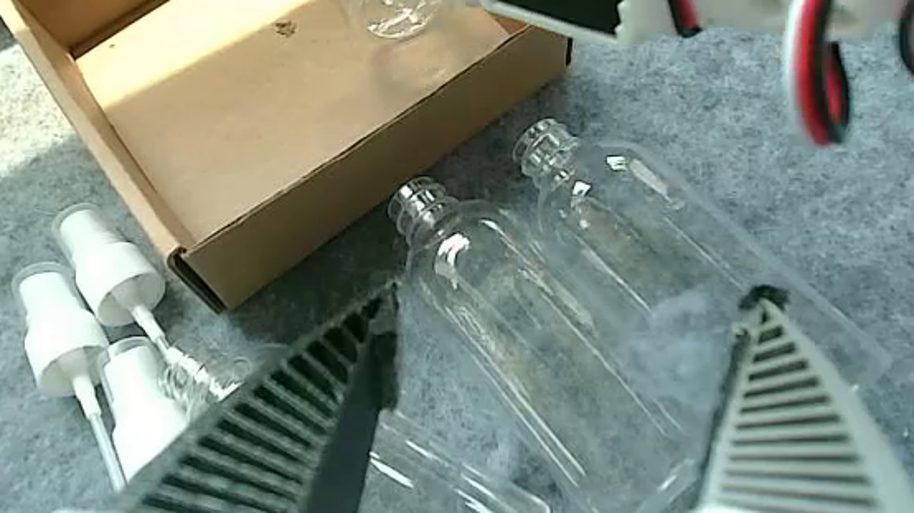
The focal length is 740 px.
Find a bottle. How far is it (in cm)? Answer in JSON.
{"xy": [619, 454], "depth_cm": 20.4}
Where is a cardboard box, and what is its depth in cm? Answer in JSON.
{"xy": [248, 124], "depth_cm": 27.7}
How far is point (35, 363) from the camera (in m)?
0.220
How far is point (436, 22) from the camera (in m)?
0.289
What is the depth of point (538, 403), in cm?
21.4
